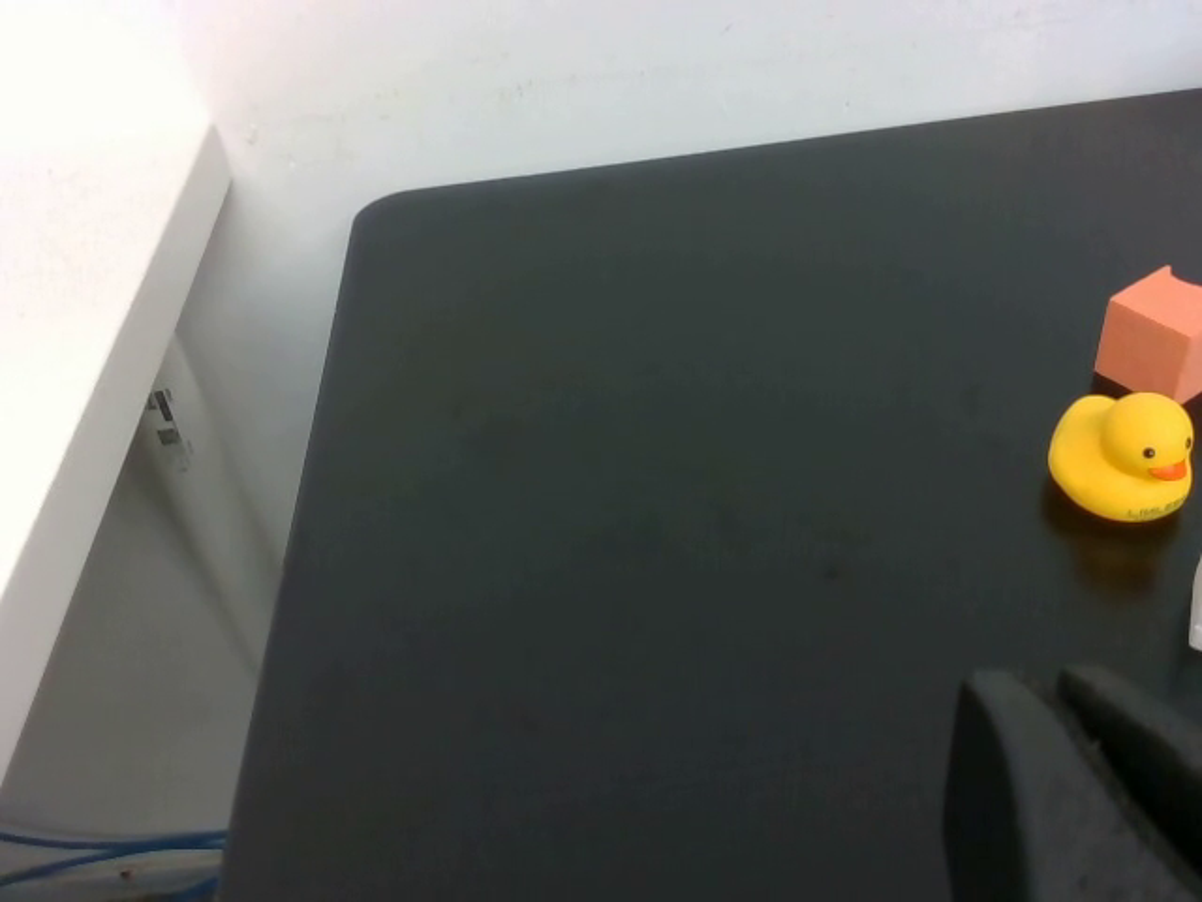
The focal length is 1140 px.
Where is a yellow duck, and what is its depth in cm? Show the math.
Pixel: (1120, 451)
Edge pixels: (1120, 399), (1120, 519)
Size in pixels = 519 - 399 = 120 px
Physical size ≈ 4.2 cm
Distance from the camera = focal length × physical size / size in pixels = 1140 × 4.2 / 120 = 39.9 cm
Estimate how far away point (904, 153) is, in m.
0.639
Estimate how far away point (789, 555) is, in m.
0.411
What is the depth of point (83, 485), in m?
0.444
